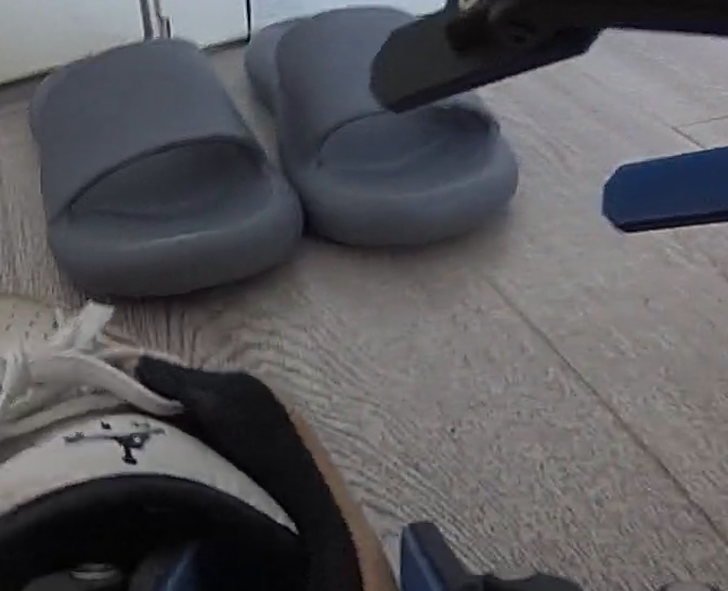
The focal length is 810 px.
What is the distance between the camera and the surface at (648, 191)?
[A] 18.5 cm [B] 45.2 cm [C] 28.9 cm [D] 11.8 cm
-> [A]
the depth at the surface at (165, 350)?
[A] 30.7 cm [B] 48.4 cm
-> [A]
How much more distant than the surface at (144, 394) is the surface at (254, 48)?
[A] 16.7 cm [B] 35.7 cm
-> [B]
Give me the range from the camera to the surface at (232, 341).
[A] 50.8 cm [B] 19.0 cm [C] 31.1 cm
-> [C]
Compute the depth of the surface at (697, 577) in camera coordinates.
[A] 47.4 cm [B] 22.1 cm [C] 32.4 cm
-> [B]
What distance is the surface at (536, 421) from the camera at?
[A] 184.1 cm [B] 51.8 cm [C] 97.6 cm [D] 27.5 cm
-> [D]
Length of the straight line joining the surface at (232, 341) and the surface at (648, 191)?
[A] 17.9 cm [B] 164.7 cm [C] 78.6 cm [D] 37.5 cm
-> [A]
